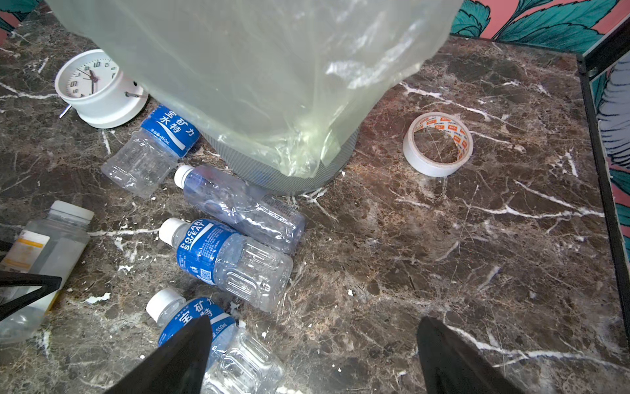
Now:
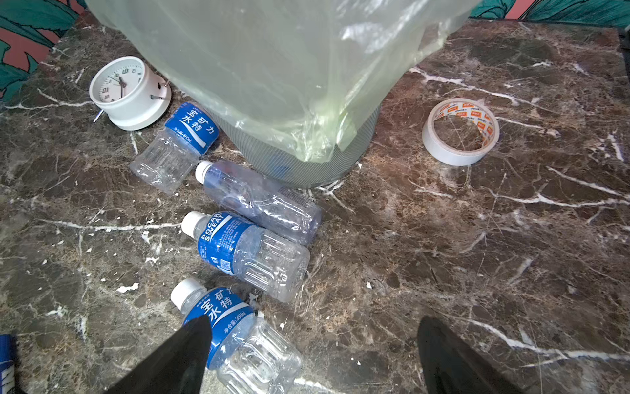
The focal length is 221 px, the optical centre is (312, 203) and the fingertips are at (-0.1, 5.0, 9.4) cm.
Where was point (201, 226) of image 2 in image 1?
[180, 234]
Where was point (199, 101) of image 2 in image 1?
[179, 114]
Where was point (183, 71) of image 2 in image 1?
[162, 84]
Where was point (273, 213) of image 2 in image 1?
[256, 221]
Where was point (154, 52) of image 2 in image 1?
[130, 65]
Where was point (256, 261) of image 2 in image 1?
[238, 271]
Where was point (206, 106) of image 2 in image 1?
[187, 119]
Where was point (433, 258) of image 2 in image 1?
[411, 266]
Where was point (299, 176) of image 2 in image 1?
[282, 185]
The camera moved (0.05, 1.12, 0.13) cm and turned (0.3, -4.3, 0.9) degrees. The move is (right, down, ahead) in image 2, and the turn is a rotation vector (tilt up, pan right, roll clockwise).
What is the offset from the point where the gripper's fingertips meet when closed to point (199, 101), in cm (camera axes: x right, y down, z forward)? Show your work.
Same point in image 1: (179, 114)
Lens distortion: small
Without the rotation = (179, 114) rotated by (-0.3, 4.3, -0.9) degrees = (200, 121)
Disparity in y = 121 - 101 = 20 px
Pixels from centre = 121 - 203 = -82 px
Depth = (focal length * move down - pixels from centre * move ahead) / disparity = (221 * 1.12 - (-82) * 0.13) / 20 = (247.52 - (-10.66)) / 20 = 258.18 / 20 = 12.9 cm
Right of the camera ~ -6.6 cm
Down from the camera ~ -5.6 cm
Offset = (right, down, depth) - fingertips = (-6.6, -5.6, 12.9) - (-0.1, 5.0, 9.4) = (-6.5, -10.6, 3.5) cm
Is that point where the fingertips would close? no
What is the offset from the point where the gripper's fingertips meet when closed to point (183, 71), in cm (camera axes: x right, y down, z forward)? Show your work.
Same point in image 1: (162, 84)
Lens distortion: small
Without the rotation = (162, 84) rotated by (-0.3, 4.3, -0.9) degrees = (184, 93)
Disparity in y = 93 - 71 = 22 px
Pixels from centre = 93 - 203 = -110 px
Depth = (focal length * move down - pixels from centre * move ahead) / disparity = (221 * 1.12 - (-110) * 0.13) / 22 = (247.52 - (-14.3)) / 22 = 261.82 / 22 = 11.9 cm
Right of the camera ~ -7.0 cm
Down from the camera ~ -6.7 cm
Offset = (right, down, depth) - fingertips = (-7.0, -6.7, 11.9) - (-0.1, 5.0, 9.4) = (-6.9, -11.7, 2.5) cm
Is that point where the fingertips would close? no
